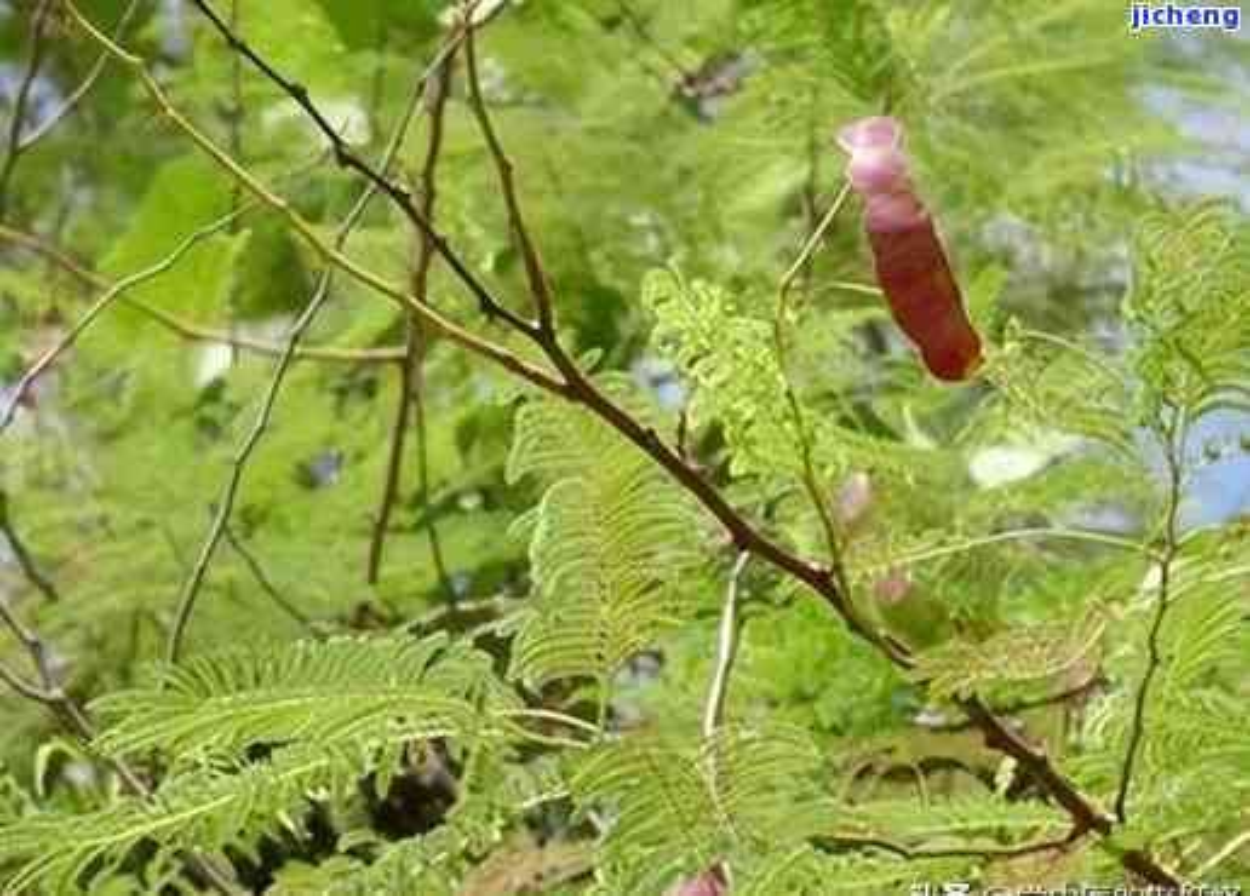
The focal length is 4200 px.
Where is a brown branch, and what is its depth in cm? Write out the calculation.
Location: (279, 381)
Edges: (168, 657), (444, 52)
Span in the image = sqrt((444 - 168)^2 + (657 - 52)^2) = 665 px
Physical span: about 26.3 cm
Depth = focal length * physical span / span in the image = 4200 * 26.3 / 665 = 166.1 cm
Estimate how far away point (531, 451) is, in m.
1.271
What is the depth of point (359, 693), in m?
1.223
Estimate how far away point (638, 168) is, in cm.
211.9
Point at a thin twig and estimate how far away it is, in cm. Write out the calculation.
Location: (587, 398)
Edges: (64, 1), (1168, 872)
Span in the image = sqrt((1168 - 64)^2 + (872 - 1)^2) = 1406 px
Physical span: about 42.4 cm
Depth = focal length * physical span / span in the image = 4200 * 42.4 / 1406 = 126.7 cm
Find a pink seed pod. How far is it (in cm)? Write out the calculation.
Location: (909, 250)
Edges: (861, 119), (958, 378)
Span in the image = sqrt((958 - 861)^2 + (378 - 119)^2) = 277 px
Physical span: about 8.2 cm
Depth = focal length * physical span / span in the image = 4200 * 8.2 / 277 = 124.3 cm
